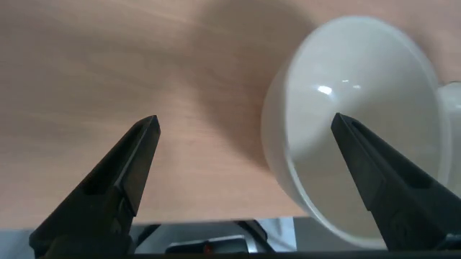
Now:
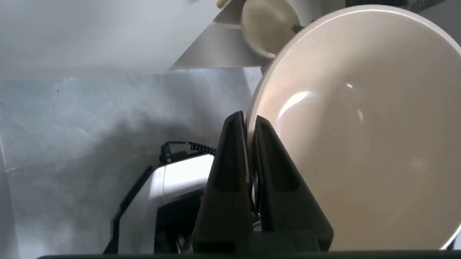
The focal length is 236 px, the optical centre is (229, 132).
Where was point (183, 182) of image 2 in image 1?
out of view
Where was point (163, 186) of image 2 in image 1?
out of view
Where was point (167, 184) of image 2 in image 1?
out of view
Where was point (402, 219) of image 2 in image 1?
out of view
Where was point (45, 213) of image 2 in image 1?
out of view
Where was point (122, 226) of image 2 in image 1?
out of view
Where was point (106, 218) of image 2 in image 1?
out of view
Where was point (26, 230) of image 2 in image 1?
out of view
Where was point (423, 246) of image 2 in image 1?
out of view
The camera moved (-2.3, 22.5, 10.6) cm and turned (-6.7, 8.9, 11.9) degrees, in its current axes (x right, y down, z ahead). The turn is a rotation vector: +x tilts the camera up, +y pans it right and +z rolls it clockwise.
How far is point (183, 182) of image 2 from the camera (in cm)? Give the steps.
Same point in image 1: out of view, so can't triangulate
Depth by eye ≈ 60.0 cm
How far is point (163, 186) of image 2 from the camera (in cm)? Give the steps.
Same point in image 1: out of view, so can't triangulate
Depth by eye ≈ 57.5 cm
